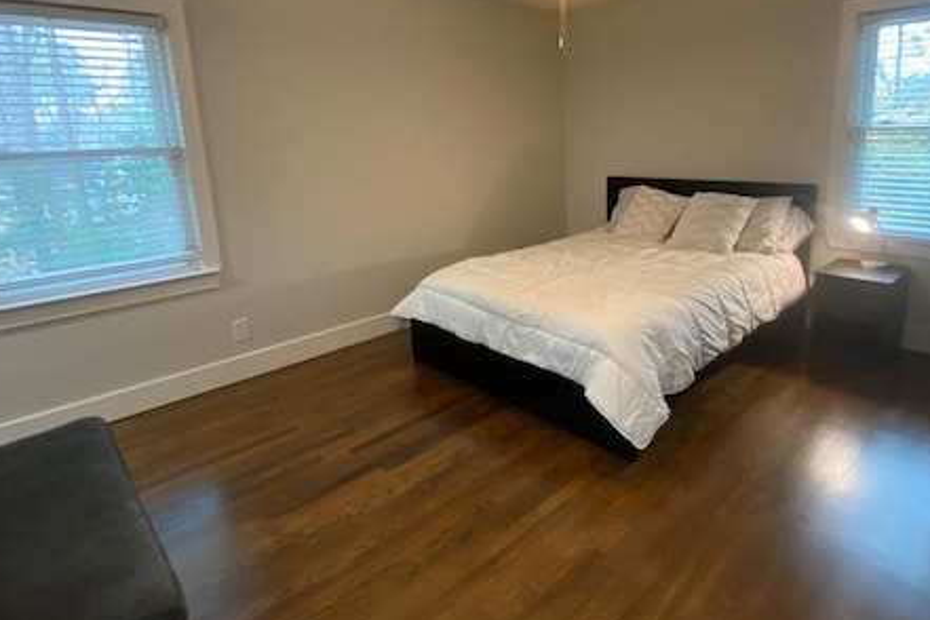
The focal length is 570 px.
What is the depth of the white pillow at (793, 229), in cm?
364.5
